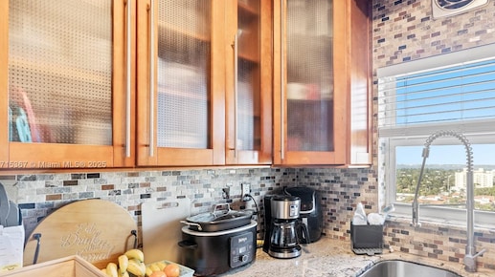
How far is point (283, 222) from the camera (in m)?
1.518
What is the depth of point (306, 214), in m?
1.756
